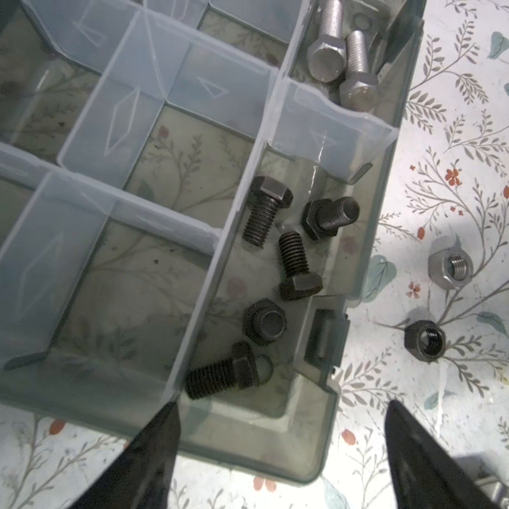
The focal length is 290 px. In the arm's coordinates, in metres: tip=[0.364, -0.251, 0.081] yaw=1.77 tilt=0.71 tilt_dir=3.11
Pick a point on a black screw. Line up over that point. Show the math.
Black screw: at (274, 197)
Where the gripper would land: (256, 381)
Gap right in the image: about 0.006 m
Gap up in the image: about 0.092 m
Image right, in the arm's axes = (cos(yaw), sin(yaw)) = (cos(1.77), sin(1.77)) = (-0.198, 0.980)
Image up, in the arm's axes = (-sin(yaw), cos(yaw)) = (-0.980, -0.198)
Move = gap right * image right + gap up * image up = 0.006 * (-0.198, 0.980) + 0.092 * (-0.980, -0.198) = (-0.091, -0.012) m
New position = tip + move = (0.364, -0.251) + (-0.091, -0.012) = (0.273, -0.263) m
Length of the move = sqrt((-0.091)^2 + (-0.012)^2) = 0.092 m
Already lined up (within 0.02 m)? 0.092 >= 0.02, so no
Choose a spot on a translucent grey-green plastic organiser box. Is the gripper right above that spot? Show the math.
Translucent grey-green plastic organiser box: at (161, 66)
Where the gripper would land: (256, 381)
Gap right in the image: about -0.054 m
Gap up in the image: about 0.148 m
Image right, in the arm's axes = (cos(yaw), sin(yaw)) = (cos(1.77), sin(1.77)) = (-0.198, 0.980)
Image up, in the arm's axes = (-sin(yaw), cos(yaw)) = (-0.980, -0.198)
Move = gap right * image right + gap up * image up = -0.054 * (-0.198, 0.980) + 0.148 * (-0.980, -0.198) = (-0.134, -0.082) m
New position = tip + move = (0.364, -0.251) + (-0.134, -0.082) = (0.230, -0.333) m
Length of the move = sqrt((-0.134)^2 + (-0.082)^2) = 0.157 m
Lined up (within 0.02 m)? 0.157 >= 0.02, so no
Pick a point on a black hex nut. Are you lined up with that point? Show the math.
Black hex nut: at (424, 336)
Where the gripper would land: (256, 381)
Gap right in the image: about 0.105 m
Gap up in the image: about 0.022 m
Image right, in the arm's axes = (cos(yaw), sin(yaw)) = (cos(1.77), sin(1.77)) = (-0.198, 0.980)
Image up, in the arm's axes = (-sin(yaw), cos(yaw)) = (-0.980, -0.198)
Move = gap right * image right + gap up * image up = 0.105 * (-0.198, 0.980) + 0.022 * (-0.980, -0.198) = (-0.042, 0.099) m
New position = tip + move = (0.364, -0.251) + (-0.042, 0.099) = (0.322, -0.152) m
Length of the move = sqrt((-0.042)^2 + 0.099^2) = 0.108 m
Lined up (within 0.02 m)? 0.108 >= 0.02, so no
